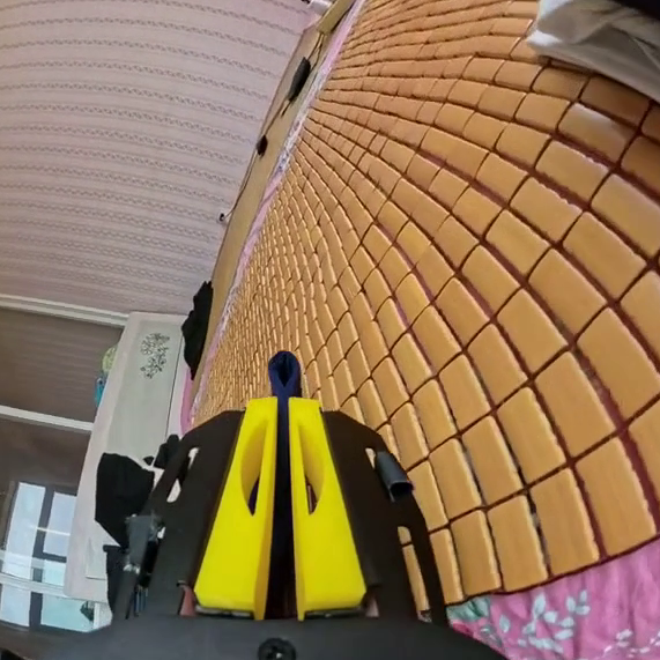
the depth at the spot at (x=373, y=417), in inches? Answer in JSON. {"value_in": 8.5}
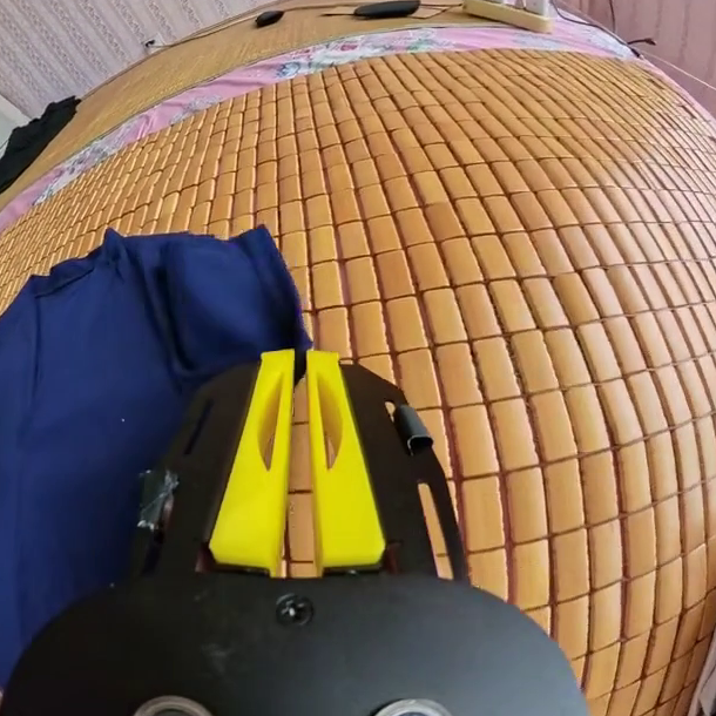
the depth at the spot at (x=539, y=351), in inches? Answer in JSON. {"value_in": 7.6}
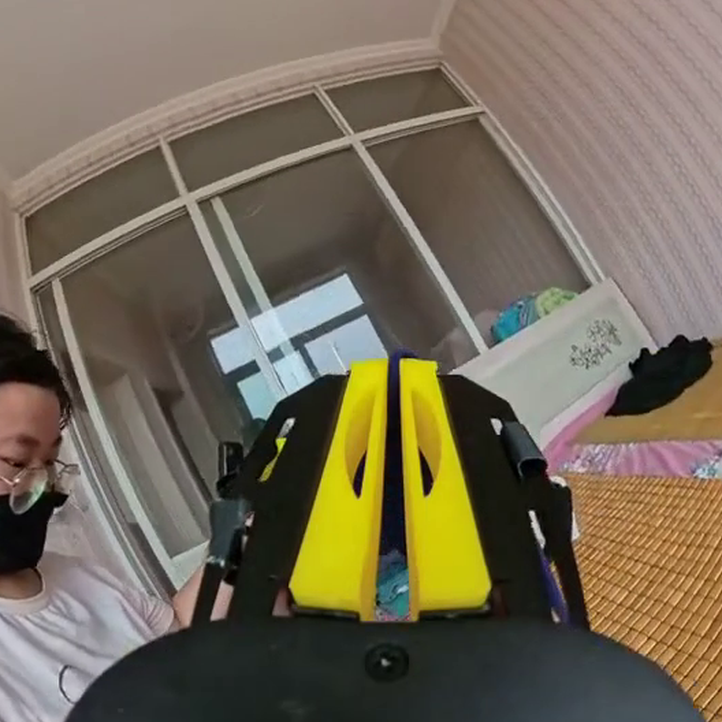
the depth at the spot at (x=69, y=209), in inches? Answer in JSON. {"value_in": 54.7}
